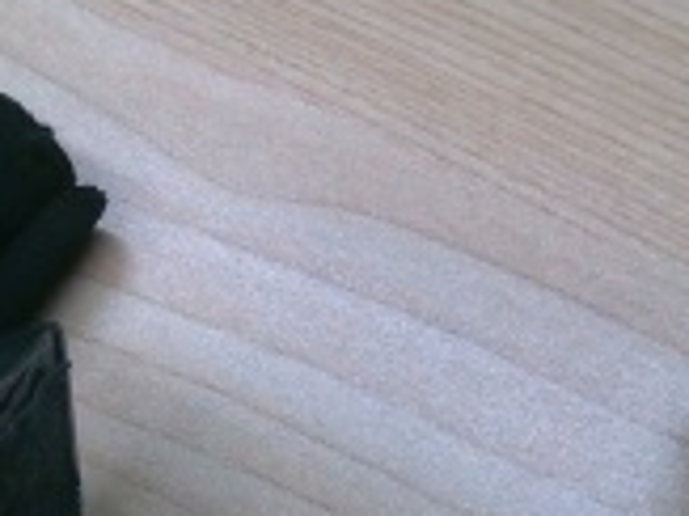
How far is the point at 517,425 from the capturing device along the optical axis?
107 mm

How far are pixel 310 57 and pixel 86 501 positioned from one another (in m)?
0.070

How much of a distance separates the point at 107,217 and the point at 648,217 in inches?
2.80

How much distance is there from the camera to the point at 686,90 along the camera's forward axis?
0.132 meters

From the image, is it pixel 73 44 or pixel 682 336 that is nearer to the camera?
pixel 682 336

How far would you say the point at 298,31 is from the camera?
5.42 inches

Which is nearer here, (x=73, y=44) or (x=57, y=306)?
(x=57, y=306)

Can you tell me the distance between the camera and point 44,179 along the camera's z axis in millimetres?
111

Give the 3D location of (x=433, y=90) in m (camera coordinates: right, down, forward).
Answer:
(0.013, -0.024, 0.132)

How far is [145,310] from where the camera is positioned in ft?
0.375

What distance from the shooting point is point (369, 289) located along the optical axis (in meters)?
0.116

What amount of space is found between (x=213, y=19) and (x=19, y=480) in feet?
0.278

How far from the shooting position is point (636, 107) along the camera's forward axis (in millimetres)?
131

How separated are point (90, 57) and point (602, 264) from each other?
78mm

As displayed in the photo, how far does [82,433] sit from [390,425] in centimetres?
3.6

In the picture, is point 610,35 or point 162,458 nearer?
point 162,458

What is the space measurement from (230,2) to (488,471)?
0.263 ft

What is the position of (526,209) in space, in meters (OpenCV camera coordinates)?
(0.024, -0.006, 0.122)

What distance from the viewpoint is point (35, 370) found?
80 millimetres

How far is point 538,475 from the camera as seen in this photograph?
0.104 meters

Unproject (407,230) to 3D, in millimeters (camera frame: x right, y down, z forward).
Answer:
(8, -3, 120)
